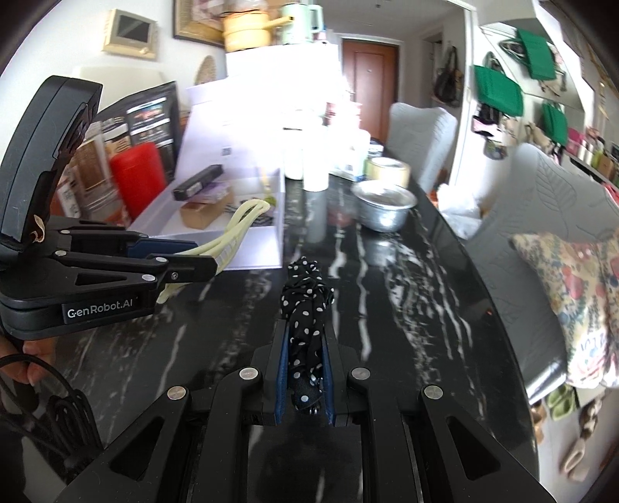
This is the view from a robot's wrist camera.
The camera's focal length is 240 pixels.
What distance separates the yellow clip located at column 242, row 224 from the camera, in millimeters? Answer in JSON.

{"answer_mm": 172}

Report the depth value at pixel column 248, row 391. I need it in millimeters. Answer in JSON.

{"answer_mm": 68}

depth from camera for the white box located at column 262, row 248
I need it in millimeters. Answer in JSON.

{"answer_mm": 271}

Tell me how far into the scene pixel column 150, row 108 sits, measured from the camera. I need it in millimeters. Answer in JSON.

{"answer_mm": 342}

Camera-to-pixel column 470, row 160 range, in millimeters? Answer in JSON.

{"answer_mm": 1475}

